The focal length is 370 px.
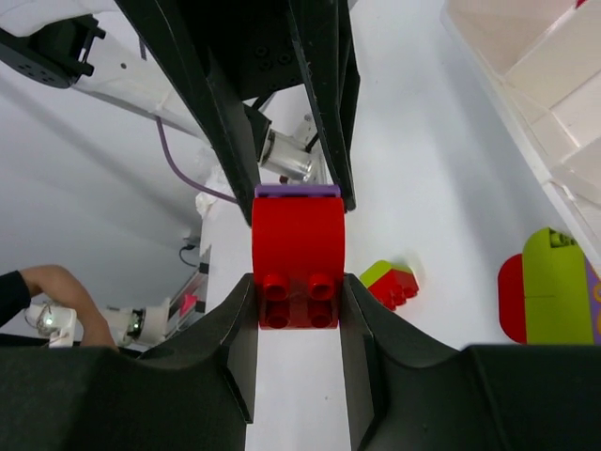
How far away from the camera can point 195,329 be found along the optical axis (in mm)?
90

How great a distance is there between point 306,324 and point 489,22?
0.298 meters

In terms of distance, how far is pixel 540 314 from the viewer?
9.41 inches

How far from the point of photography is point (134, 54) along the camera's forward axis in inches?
17.60

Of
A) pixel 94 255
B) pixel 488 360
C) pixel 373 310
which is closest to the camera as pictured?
pixel 488 360

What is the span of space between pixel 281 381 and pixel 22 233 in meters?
1.311

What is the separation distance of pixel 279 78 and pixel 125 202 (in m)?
1.269

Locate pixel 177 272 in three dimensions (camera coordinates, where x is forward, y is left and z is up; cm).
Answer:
(168.3, 59.0, -19.1)

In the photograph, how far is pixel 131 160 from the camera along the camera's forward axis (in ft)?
3.760

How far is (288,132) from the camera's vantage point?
74.9 cm

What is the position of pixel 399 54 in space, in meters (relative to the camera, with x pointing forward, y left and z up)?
(0.503, -0.126, 0.240)

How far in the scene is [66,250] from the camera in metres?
1.456

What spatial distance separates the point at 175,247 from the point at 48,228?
45.1 cm

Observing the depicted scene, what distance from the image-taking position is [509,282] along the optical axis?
10.32 inches

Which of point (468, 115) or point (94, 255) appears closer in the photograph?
point (468, 115)

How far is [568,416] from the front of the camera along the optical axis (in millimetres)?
30

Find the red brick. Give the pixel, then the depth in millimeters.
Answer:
[299, 244], 123 millimeters

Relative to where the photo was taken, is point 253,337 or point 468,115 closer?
point 253,337

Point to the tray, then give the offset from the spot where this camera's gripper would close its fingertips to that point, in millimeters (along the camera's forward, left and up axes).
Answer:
(493, 75), offset (107, -133, 129)
